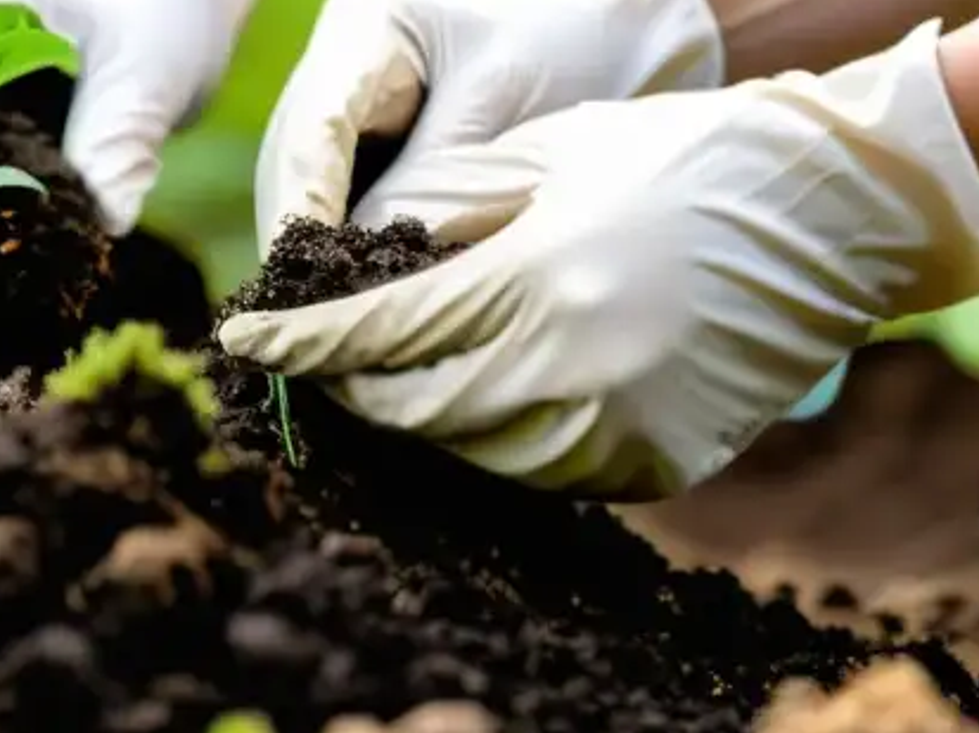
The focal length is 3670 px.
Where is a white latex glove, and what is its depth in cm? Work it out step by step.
Location: (664, 271)
Edges: (228, 352), (970, 169)
Size in the image = √((970 − 228)² + (352 − 169)²) = 764 px
Physical size ≈ 16.8 cm
Depth = focal length × physical size / size in the image = 3670 × 16.8 / 764 = 80.7 cm
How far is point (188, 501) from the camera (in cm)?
71.3
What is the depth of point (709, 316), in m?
0.800
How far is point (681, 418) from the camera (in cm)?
80.2
